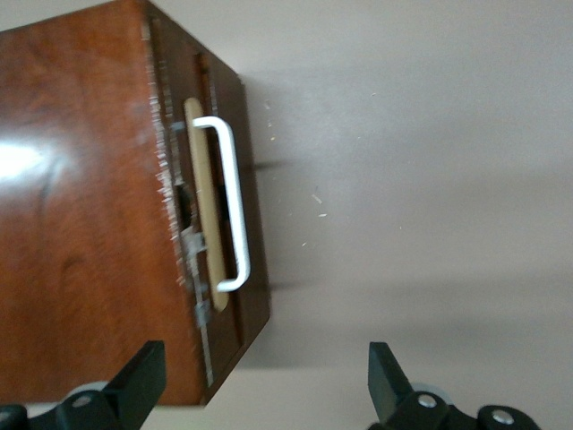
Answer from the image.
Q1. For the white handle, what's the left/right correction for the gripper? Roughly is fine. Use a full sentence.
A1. Lining my fingers up with the white handle takes a sideways move of 5 centimetres left.

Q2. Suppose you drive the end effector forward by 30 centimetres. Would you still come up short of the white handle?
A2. No.

